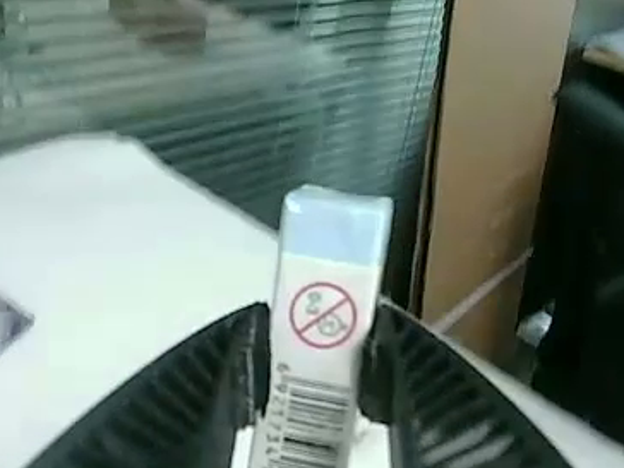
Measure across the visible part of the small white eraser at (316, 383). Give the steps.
Physical size ~ 1.5 cm
Opposite edges: (271, 377), (356, 389)
Size in the image = sqrt((356 - 271)**2 + (389 - 377)**2) = 86 px
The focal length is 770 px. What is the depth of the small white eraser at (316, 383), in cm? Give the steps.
Distance from the camera = focal length * physical size / size in the image = 770 * 1.5 / 86 = 13.4 cm
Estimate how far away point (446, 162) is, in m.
1.315
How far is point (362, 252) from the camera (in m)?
0.133
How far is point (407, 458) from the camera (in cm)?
9.8
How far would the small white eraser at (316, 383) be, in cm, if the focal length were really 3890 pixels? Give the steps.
Distance from the camera = focal length * physical size / size in the image = 3890 * 1.5 / 86 = 67.8 cm
